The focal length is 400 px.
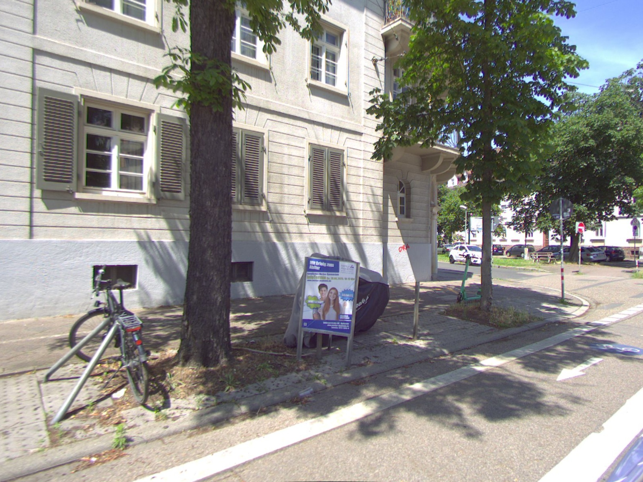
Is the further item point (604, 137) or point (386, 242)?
point (604, 137)

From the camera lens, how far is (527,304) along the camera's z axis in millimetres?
9579

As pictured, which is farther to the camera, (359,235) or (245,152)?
(359,235)

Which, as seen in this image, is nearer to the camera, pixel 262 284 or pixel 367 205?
pixel 262 284

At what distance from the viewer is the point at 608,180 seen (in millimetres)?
26594

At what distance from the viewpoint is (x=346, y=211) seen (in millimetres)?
11268

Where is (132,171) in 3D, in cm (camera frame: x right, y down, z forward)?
(-377, -133, 805)

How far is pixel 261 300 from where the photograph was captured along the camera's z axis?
348 inches

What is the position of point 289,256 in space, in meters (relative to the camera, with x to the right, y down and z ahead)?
(-0.80, 0.36, 10.06)

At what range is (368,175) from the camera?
11.8 metres

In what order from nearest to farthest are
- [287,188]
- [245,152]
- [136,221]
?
1. [136,221]
2. [245,152]
3. [287,188]

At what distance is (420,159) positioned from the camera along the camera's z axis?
13.8m

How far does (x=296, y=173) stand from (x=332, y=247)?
7.24 ft

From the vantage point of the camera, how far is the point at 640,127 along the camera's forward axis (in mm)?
24473

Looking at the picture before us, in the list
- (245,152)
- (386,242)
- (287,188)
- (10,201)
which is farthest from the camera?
(386,242)

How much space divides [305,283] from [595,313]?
25.3 feet

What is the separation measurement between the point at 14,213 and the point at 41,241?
576 millimetres

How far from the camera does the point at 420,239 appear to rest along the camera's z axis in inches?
542

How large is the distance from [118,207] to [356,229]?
6.23 metres

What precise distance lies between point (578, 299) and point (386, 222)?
5.88 metres

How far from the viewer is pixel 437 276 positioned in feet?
49.9

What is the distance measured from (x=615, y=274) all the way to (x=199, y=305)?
69.0 feet

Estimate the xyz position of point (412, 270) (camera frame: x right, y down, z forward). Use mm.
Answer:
(3123, 983, 13508)
